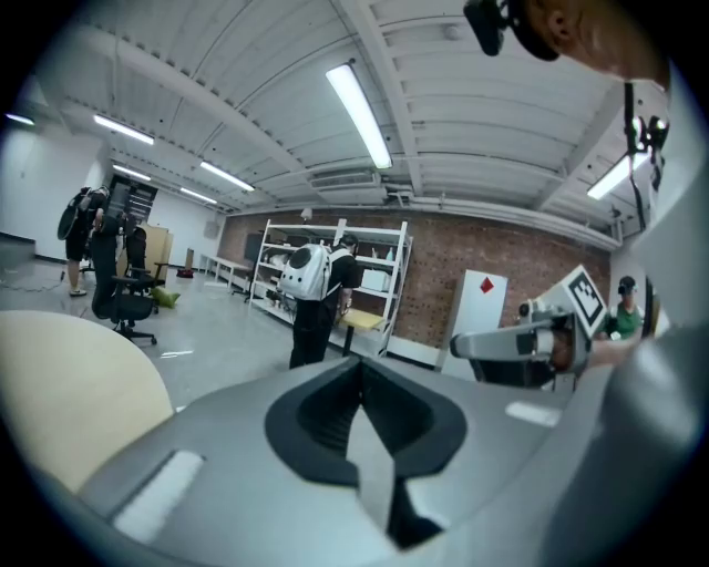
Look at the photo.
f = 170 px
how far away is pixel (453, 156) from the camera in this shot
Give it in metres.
That's 1.556 m.
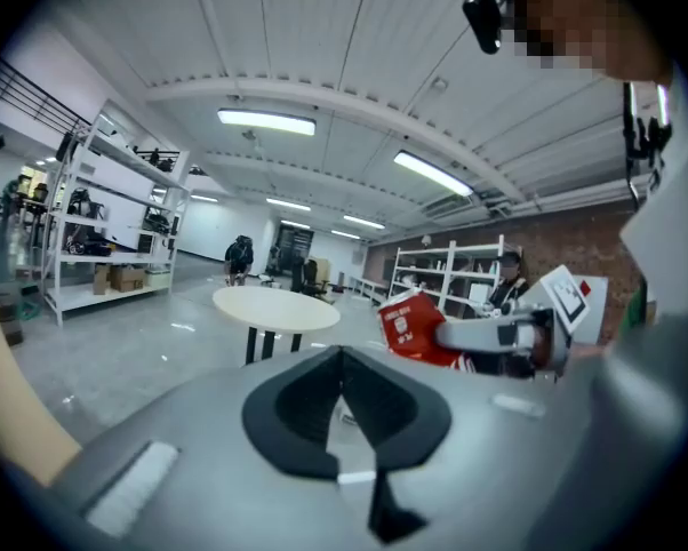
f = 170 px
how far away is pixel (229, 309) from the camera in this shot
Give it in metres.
That's 0.865 m.
